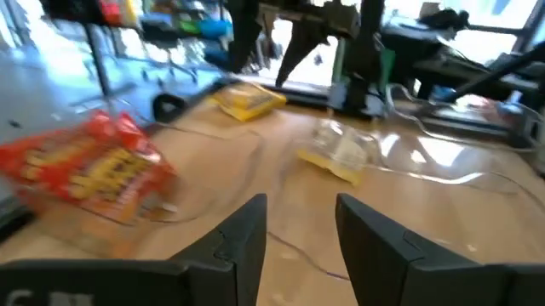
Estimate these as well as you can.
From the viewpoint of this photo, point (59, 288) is 0.04 meters away.
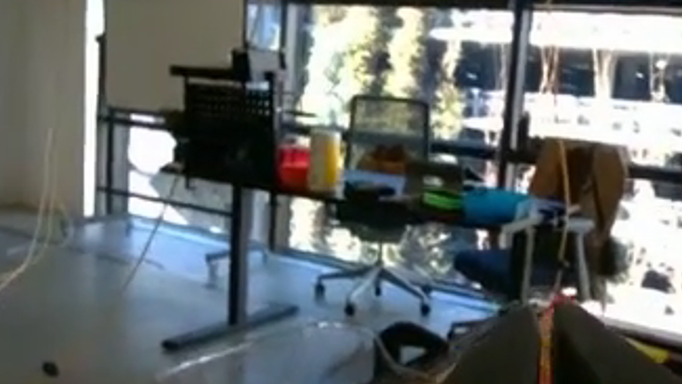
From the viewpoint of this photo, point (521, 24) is 3.74 meters away.
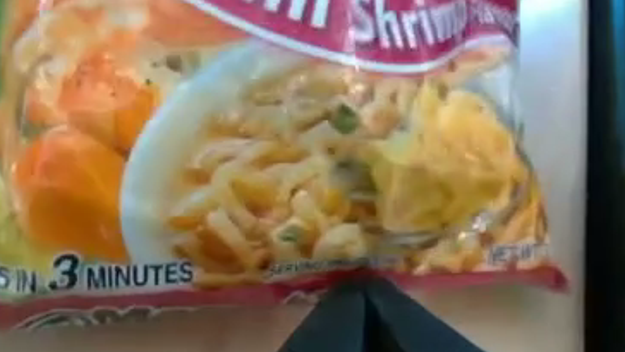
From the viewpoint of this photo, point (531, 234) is 0.13 meters away.
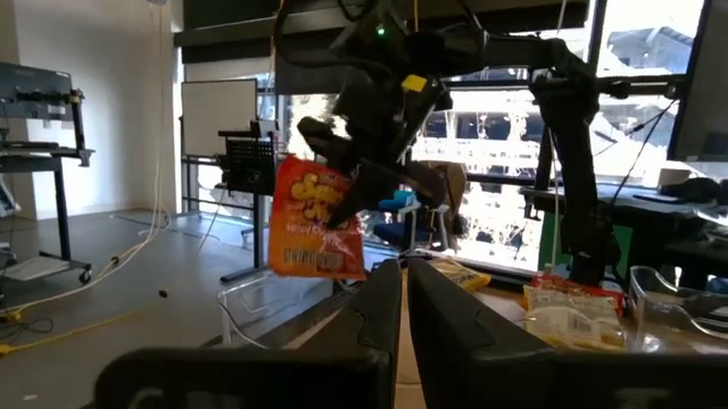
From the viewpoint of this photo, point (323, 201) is 0.37 meters away.
